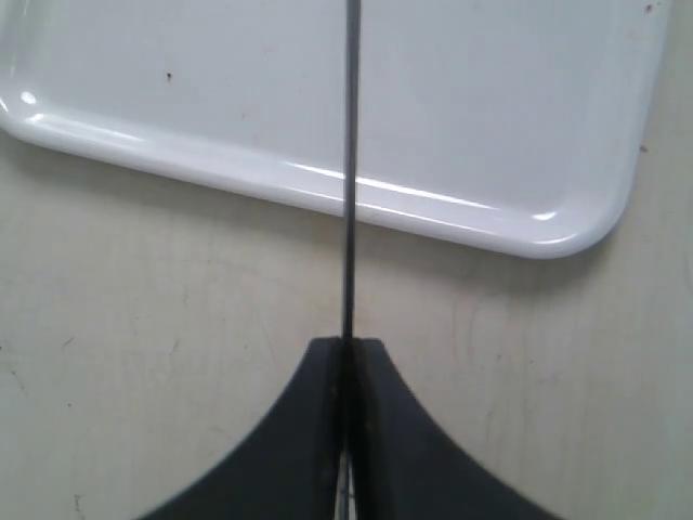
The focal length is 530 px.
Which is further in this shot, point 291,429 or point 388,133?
point 388,133

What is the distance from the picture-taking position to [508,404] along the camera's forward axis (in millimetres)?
202

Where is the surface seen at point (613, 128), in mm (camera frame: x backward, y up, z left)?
(-203, 41, -101)

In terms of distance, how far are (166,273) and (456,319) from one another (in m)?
0.117

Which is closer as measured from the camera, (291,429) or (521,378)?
(291,429)

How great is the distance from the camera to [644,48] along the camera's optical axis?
203 mm

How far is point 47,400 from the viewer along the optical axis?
0.717 feet

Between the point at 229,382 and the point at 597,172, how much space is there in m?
0.164

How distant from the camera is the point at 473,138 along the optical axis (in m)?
0.208

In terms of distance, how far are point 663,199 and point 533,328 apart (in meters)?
0.068

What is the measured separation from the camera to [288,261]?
21.3cm

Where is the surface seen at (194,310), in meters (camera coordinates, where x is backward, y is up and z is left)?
(-0.215, -0.030, 0.061)

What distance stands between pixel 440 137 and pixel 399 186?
0.99 inches

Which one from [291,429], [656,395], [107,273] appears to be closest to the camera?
[291,429]

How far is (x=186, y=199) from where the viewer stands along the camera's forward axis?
218mm

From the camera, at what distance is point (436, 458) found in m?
0.072

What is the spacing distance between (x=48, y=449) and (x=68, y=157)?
119 millimetres

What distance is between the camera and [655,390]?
197 millimetres

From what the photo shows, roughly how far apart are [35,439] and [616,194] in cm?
24.7

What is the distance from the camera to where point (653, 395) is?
197mm

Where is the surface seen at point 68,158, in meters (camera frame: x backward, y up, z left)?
(-0.224, 0.032, 0.115)

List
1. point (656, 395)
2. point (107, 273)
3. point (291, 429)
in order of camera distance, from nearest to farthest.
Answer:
point (291, 429) → point (656, 395) → point (107, 273)
